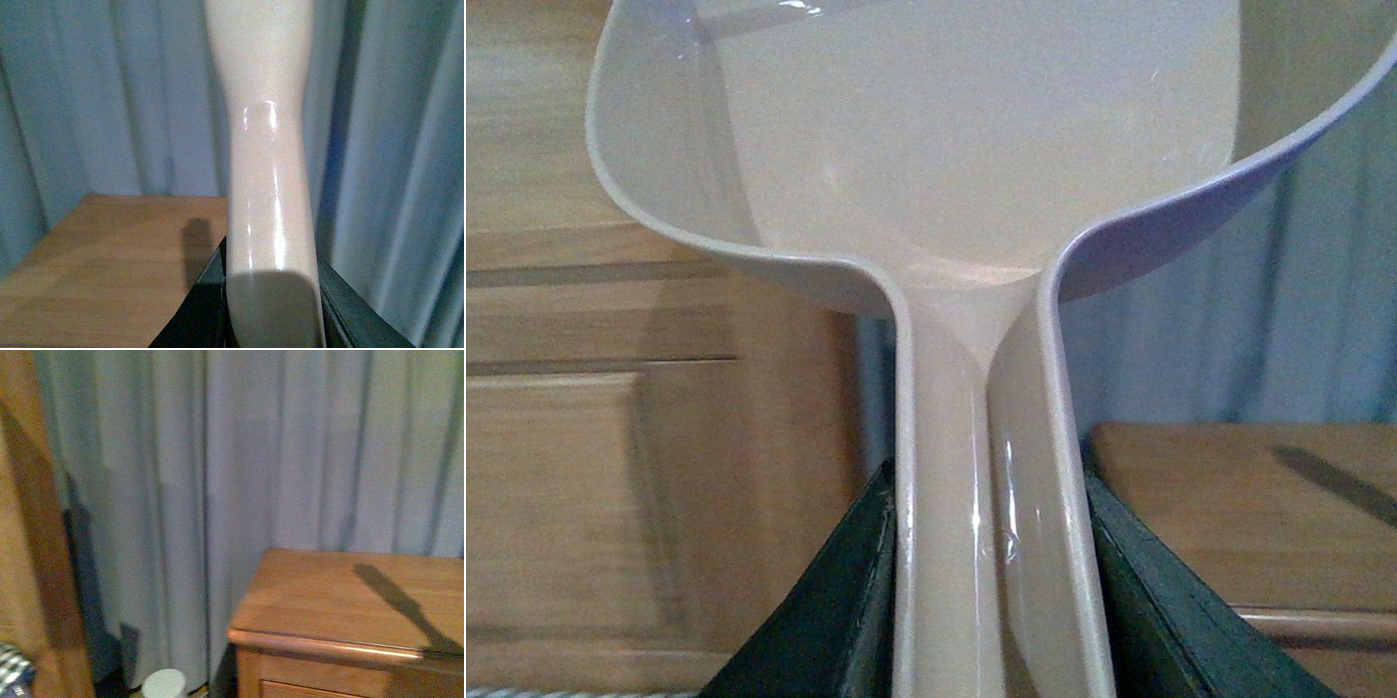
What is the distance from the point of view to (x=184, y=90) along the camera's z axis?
24.62 inches

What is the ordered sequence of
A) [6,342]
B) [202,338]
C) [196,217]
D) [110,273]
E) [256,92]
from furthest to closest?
[196,217], [110,273], [6,342], [256,92], [202,338]

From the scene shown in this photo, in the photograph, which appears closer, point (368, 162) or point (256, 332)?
point (256, 332)

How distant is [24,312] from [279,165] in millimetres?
505

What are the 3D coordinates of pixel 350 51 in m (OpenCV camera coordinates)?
(0.225, -0.233, 0.578)

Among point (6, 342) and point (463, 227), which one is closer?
point (6, 342)

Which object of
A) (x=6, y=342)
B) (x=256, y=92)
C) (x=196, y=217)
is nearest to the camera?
(x=256, y=92)

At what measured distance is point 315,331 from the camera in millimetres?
70

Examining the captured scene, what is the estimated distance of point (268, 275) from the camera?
0.072 m

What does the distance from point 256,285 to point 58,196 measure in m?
0.784

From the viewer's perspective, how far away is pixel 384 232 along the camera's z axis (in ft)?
2.496

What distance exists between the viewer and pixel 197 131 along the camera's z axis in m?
0.670

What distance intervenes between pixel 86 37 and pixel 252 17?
591mm

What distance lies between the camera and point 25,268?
503mm

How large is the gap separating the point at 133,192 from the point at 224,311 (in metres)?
0.698

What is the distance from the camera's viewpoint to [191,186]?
73.0 cm

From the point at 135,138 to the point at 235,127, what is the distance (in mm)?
616

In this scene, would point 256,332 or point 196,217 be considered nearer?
point 256,332

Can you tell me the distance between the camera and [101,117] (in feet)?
2.115

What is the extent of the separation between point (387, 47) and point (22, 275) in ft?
2.434

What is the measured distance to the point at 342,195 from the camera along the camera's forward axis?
0.701m

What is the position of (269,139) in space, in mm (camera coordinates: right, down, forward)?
(10, -10, 86)

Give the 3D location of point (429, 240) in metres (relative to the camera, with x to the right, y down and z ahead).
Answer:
(0.485, 0.161, 0.734)
